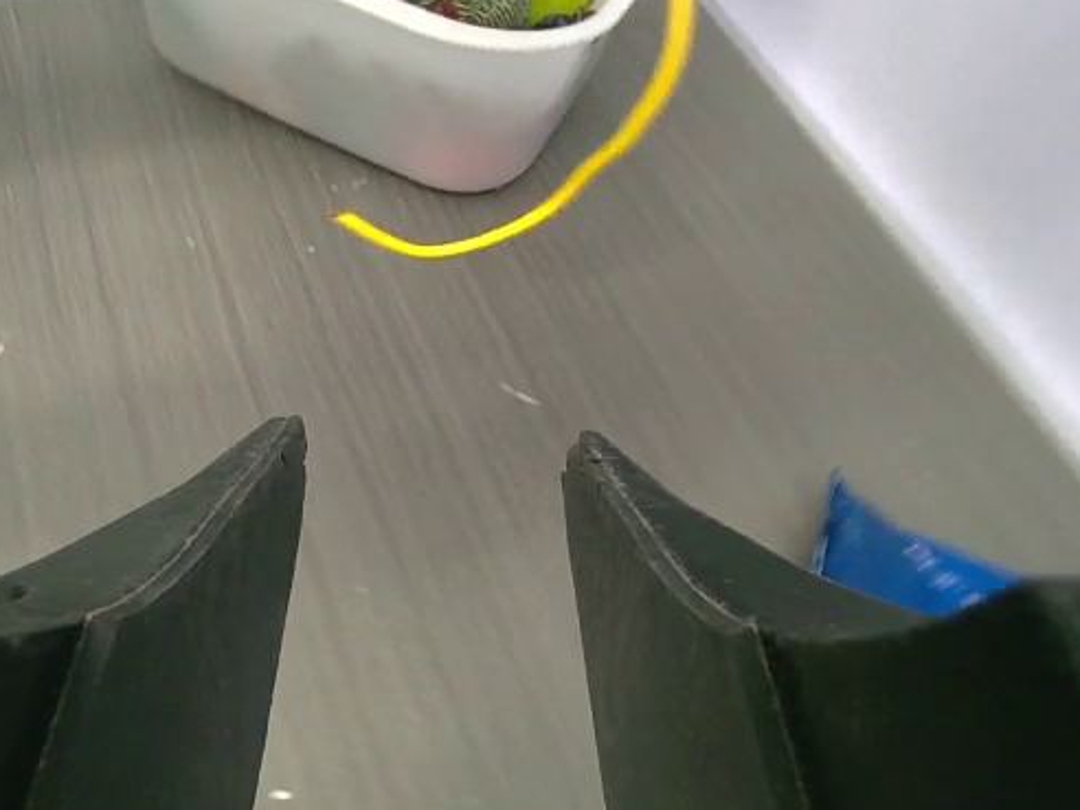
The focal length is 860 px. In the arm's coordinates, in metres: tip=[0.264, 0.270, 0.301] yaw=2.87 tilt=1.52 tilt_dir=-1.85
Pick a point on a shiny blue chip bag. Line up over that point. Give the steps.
Shiny blue chip bag: at (898, 567)
Spot straight below the gripper: (326, 768)
Error right in the image ≈ 0.286 m
Error up in the image ≈ 0.099 m
Image right, in the arm's axes = (cos(yaw), sin(yaw)) = (cos(2.87), sin(2.87)) = (-0.963, 0.268)
Image up, in the arm's axes = (-sin(yaw), cos(yaw)) = (-0.268, -0.963)
Move = error right × image right + error up × image up = 0.286 × (-0.963, 0.268) + 0.099 × (-0.268, -0.963) = (-0.302, -0.019) m
Target = tip + move = (0.264, 0.270) + (-0.302, -0.019) = (-0.038, 0.251) m
Length of the move = √((-0.302)² + (-0.019)²) = 0.303 m
Lined up before moving (within 0.02 m)? 0.303 ≥ 0.02, so no
